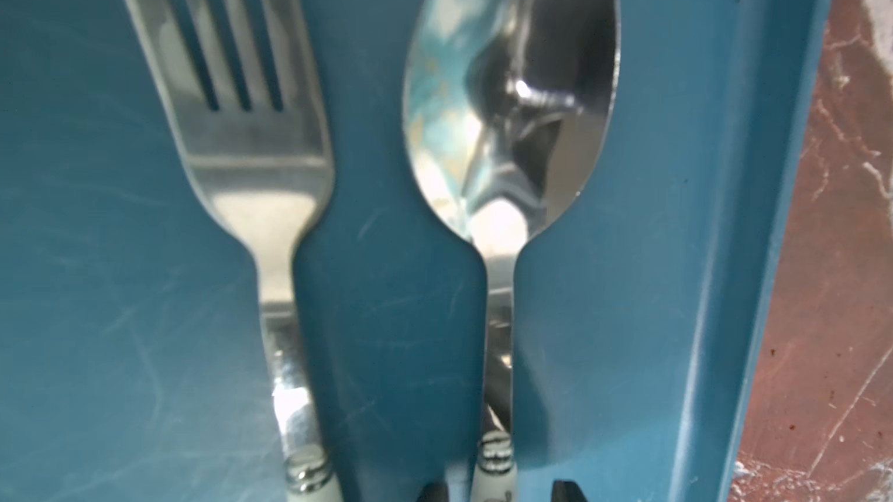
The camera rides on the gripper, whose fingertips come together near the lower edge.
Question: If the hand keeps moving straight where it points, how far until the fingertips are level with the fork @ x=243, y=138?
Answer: about 0.6 cm

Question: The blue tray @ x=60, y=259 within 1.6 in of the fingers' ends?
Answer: no

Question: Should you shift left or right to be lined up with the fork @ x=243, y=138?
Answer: left

